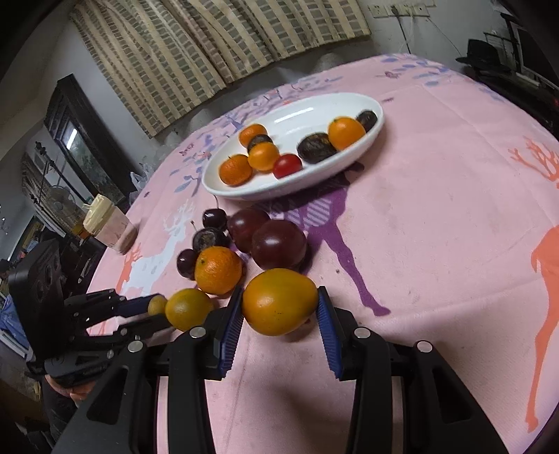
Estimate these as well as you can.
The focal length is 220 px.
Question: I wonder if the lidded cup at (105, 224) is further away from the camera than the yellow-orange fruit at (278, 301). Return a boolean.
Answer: true

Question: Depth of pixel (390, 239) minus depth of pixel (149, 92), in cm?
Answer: -72.9 cm

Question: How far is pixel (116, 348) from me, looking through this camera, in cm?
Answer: 11.8 cm

